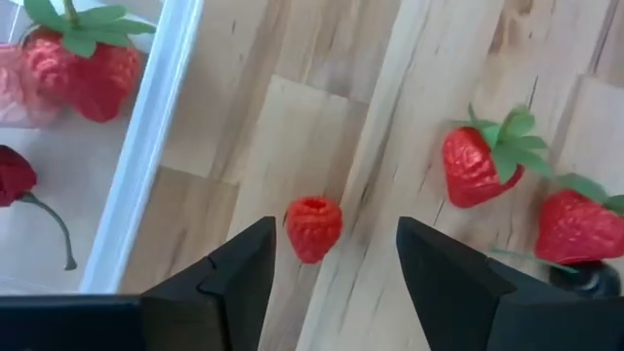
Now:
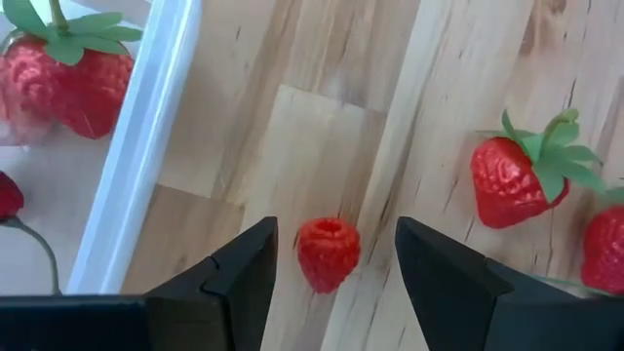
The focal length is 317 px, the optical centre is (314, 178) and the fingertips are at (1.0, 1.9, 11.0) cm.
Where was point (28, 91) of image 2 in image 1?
[45, 79]
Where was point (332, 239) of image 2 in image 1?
[318, 215]
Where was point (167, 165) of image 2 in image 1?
[169, 147]
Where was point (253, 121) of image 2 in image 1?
[248, 108]
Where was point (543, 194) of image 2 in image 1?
[498, 178]
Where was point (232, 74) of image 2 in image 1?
[228, 65]
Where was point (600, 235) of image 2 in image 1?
[551, 214]
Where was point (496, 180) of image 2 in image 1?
[461, 165]
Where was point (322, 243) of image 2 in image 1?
[308, 219]
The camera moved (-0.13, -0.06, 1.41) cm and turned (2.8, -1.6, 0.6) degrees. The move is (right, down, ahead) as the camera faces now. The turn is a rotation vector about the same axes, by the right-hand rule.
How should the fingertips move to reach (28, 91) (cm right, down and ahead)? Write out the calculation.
Same point in image 1: (45, 79)
Lens distortion: small
With the camera's turn undone = (45, 79) rotated by (-2.8, 1.6, -0.6) degrees = (62, 100)
Disparity in x = 62 - 28 = 34 px
Pixels from centre = 62 - 314 = -252 px
Depth = (focal length * move right - pixels from centre * move ahead) / disparity = (317 * (-0.13) - (-252) * 1.41) / 34 = (-41.21 - (-355.32)) / 34 = 314.11 / 34 = 9.2 cm
Right of the camera = (x - centre x) * depth / focal length = (28 - 314) * 9.2 / 317 = -8.3 cm
Down from the camera = (y - centre y) * depth / focal length = (91 - 178) * 9.2 / 317 = -2.5 cm
Offset = (right, down, depth) - fingertips = (-8.3, -2.5, 9.2) - (1.0, 1.9, 11.0) = (-9.3, -4.4, -1.8) cm
If I closed now, would that point be between the fingertips? no
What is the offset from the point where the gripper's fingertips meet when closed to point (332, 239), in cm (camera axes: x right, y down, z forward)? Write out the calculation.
Same point in image 1: (318, 215)
Lens distortion: small
With the camera's turn undone = (318, 215) rotated by (-2.8, 1.6, -0.6) degrees = (327, 231)
Disparity in y = 231 - 239 = -8 px, too small to triangulate
Depth by eye ≈ 11.1 cm
Right of the camera = (x - centre x) * depth / focal length = (332 - 314) * 11.1 / 317 = 0.6 cm
Down from the camera = (y - centre y) * depth / focal length = (239 - 178) * 11.1 / 317 = 2.1 cm
Offset = (right, down, depth) - fingertips = (0.6, 2.1, 11.1) - (1.0, 1.9, 11.0) = (-0.4, 0.2, 0.1) cm
If I closed now, would that point be between the fingertips? yes
